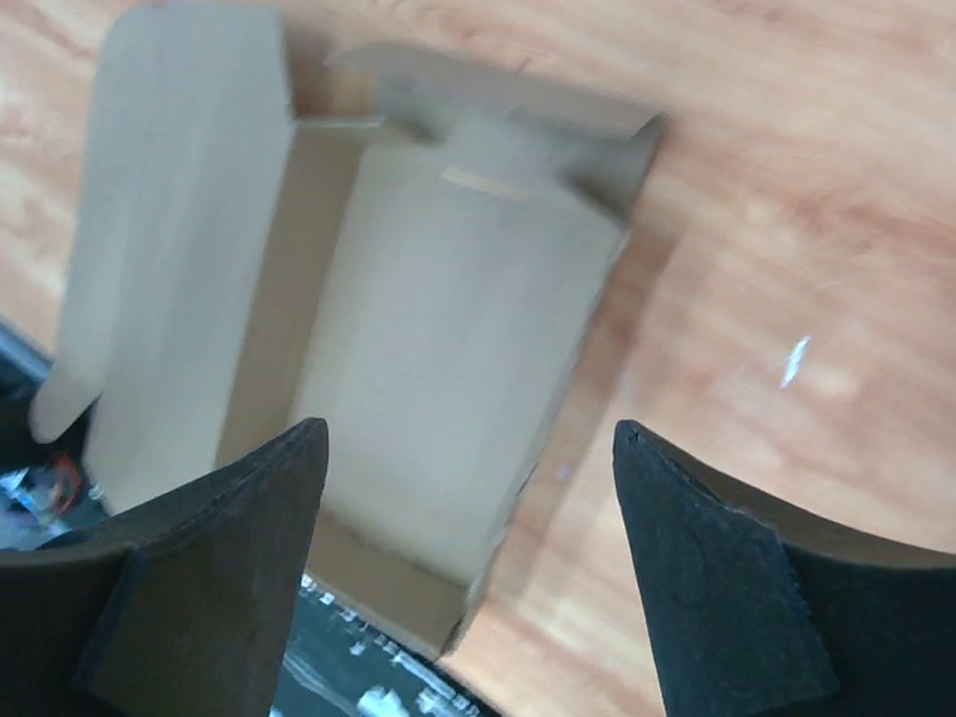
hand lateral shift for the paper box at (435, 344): 1.9 cm left
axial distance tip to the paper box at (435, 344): 16.9 cm
